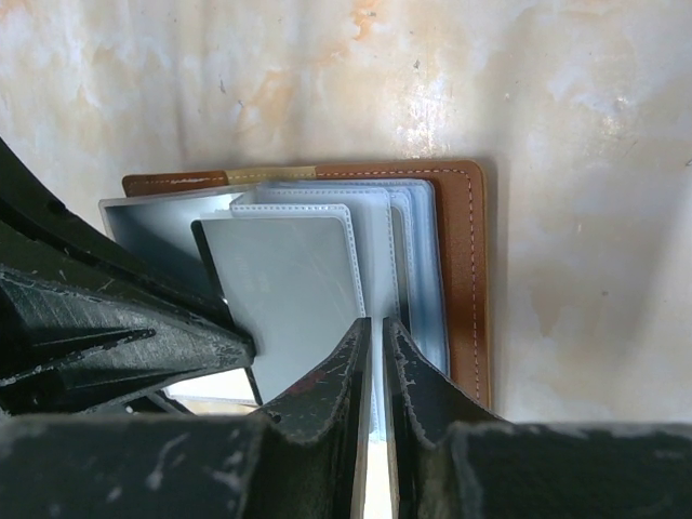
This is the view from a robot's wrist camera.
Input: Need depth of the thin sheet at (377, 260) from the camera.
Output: roughly 143 millimeters
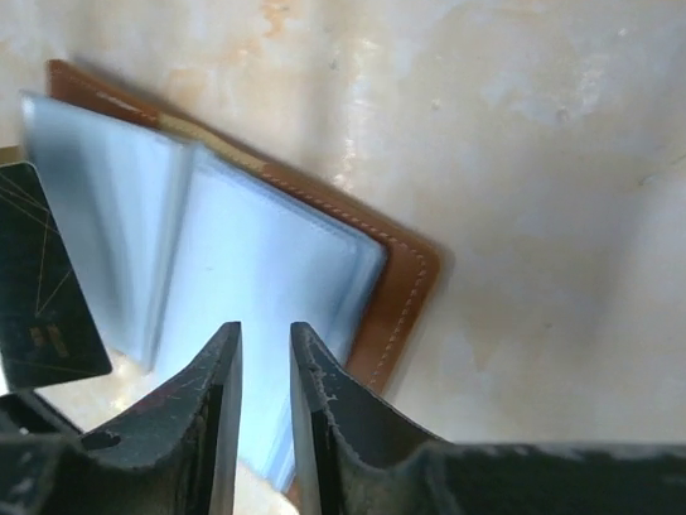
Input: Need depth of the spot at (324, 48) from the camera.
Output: roughly 141 millimeters
